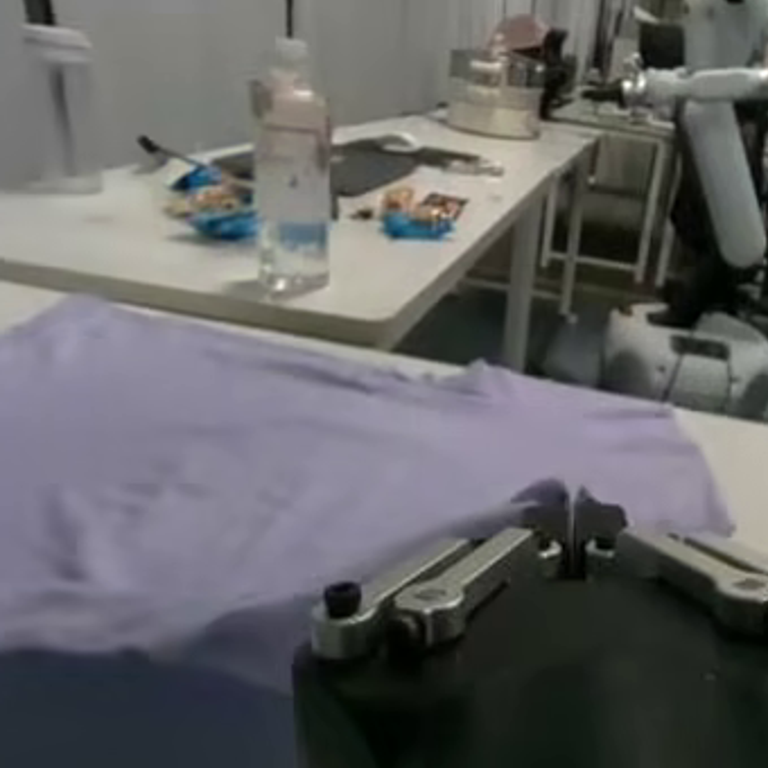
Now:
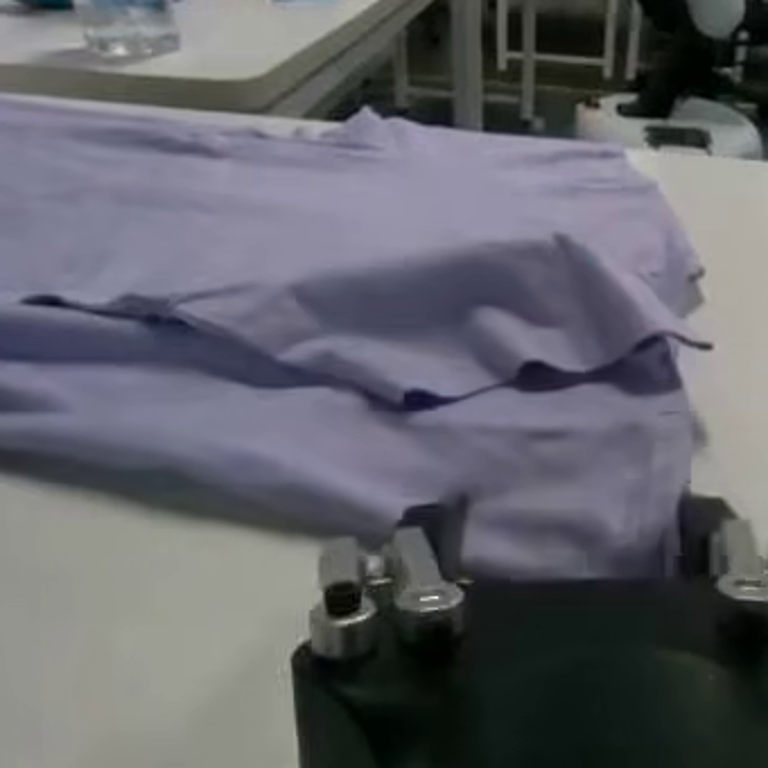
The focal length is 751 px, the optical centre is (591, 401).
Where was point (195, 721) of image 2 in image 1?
out of view
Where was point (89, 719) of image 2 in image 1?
out of view
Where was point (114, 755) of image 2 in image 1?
out of view
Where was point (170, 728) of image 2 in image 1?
out of view
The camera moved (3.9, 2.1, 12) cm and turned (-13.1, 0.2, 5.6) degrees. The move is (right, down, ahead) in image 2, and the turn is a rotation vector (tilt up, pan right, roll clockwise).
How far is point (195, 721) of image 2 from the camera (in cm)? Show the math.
Match in image 1: out of view, so can't triangulate
Depth by eye ≈ 16.9 cm
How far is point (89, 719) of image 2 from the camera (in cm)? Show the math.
Match in image 1: out of view, so can't triangulate
Depth by eye ≈ 16.7 cm
